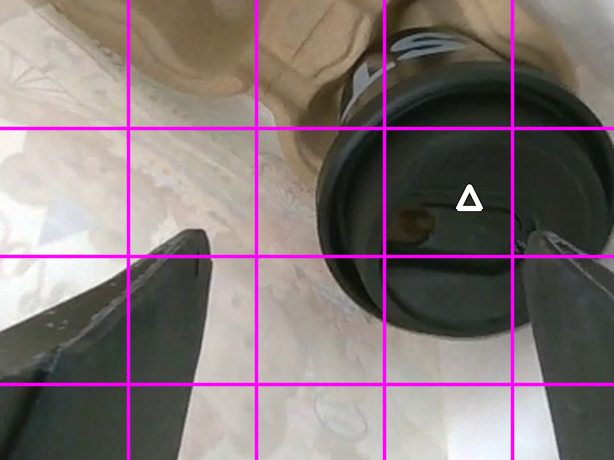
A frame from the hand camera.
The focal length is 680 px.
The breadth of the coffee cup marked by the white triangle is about 8.1 cm.
